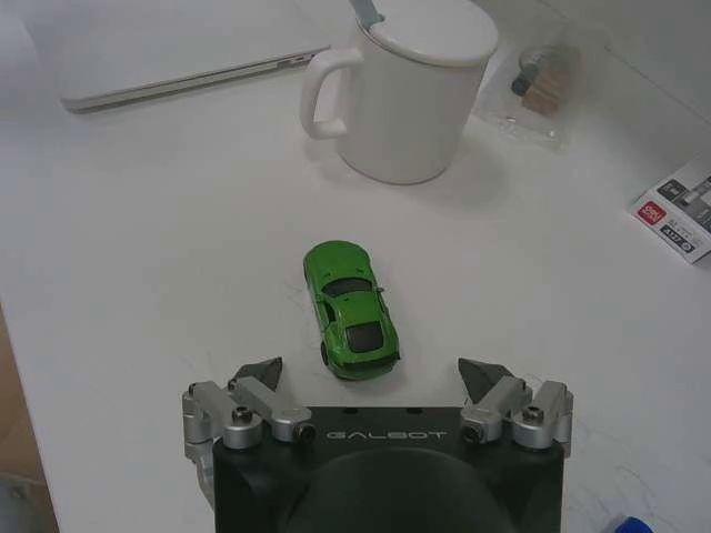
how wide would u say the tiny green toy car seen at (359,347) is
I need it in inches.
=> 1.4 in.
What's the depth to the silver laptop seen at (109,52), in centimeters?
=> 32.1 cm.
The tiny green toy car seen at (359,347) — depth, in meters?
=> 0.210 m.
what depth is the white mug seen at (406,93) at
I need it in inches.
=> 9.8 in.
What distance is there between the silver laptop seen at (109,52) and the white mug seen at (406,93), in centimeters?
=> 23.2 cm.
